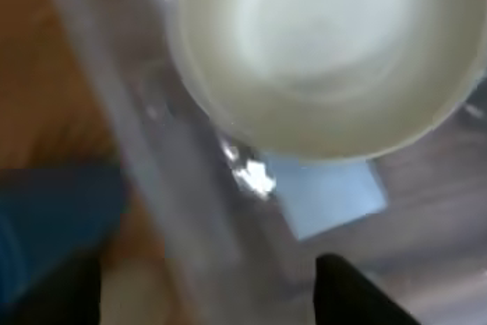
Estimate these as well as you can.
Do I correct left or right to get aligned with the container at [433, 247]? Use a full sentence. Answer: The lateral correction needed for the container at [433, 247] is to the right.
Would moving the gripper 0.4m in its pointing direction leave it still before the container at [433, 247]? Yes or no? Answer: no
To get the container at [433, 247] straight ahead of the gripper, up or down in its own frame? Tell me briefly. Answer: Move down.
